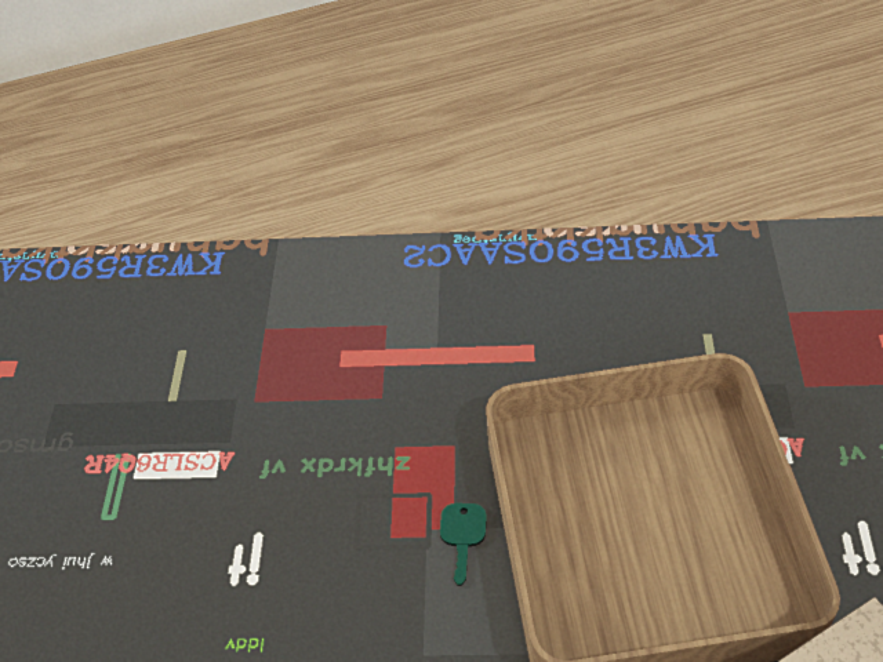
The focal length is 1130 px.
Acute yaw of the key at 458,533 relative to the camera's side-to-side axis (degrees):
86°
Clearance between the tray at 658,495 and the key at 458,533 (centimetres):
0.8 cm
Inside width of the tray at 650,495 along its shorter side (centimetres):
12.9 cm
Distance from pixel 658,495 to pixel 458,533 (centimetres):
10.0 cm
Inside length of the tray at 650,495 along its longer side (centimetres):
14.4 cm
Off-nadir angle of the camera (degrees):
39°
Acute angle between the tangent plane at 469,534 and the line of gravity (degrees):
90°
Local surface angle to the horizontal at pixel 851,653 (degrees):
0°
